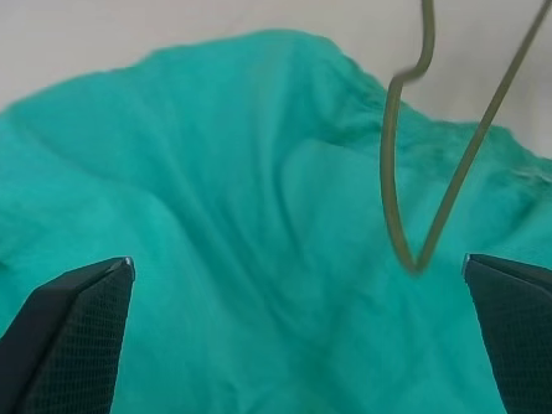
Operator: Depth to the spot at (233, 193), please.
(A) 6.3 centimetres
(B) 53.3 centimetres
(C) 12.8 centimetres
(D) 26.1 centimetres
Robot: (D) 26.1 centimetres
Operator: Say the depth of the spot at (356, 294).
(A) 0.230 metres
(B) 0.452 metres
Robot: (A) 0.230 metres
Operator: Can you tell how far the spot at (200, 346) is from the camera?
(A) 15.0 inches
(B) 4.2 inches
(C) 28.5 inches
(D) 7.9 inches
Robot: (D) 7.9 inches
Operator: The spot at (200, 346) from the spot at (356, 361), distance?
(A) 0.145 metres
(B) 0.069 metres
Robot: (B) 0.069 metres
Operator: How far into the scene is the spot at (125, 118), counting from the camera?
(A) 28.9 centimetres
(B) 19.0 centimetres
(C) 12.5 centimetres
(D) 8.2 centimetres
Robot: (A) 28.9 centimetres
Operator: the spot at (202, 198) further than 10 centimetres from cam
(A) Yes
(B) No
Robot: (A) Yes
